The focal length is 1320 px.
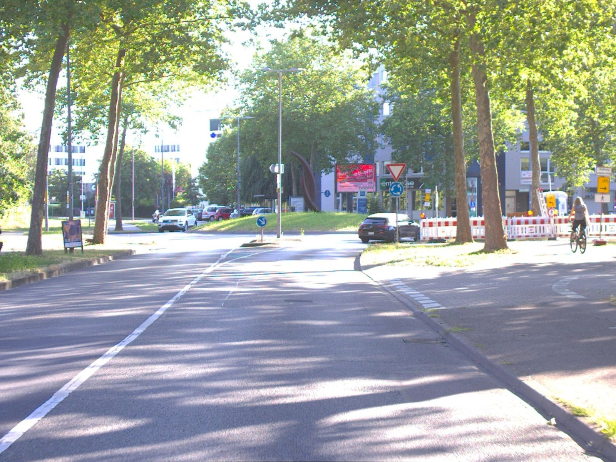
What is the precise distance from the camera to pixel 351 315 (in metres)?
19.1

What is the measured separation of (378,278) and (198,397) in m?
18.5

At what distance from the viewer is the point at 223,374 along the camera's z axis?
12.0 m

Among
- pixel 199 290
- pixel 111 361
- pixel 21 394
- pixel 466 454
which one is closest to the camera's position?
pixel 466 454

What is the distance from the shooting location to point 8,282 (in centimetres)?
2552

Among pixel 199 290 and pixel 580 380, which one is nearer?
pixel 580 380

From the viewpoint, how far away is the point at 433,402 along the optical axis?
10.7 m

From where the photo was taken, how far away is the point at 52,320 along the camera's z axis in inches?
699

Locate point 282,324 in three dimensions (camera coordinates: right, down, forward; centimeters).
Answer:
(-35, 123, 1749)

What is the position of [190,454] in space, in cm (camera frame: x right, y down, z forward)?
(-72, 137, 810)

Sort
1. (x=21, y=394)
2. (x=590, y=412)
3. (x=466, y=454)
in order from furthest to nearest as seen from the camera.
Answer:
(x=21, y=394), (x=590, y=412), (x=466, y=454)

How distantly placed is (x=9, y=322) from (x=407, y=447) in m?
10.2

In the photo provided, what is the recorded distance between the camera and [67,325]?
56.4 ft

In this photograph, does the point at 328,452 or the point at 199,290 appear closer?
the point at 328,452

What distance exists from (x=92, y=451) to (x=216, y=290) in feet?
51.8

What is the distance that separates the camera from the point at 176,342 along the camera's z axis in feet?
48.3

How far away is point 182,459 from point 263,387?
325cm

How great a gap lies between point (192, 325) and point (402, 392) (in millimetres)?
6370

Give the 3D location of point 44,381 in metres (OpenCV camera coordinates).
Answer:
(-2.26, 1.28, 11.30)

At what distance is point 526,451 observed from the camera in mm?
8372

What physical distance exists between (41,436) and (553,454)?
129 inches

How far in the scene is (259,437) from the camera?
8.66 m

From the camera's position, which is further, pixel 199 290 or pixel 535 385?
pixel 199 290
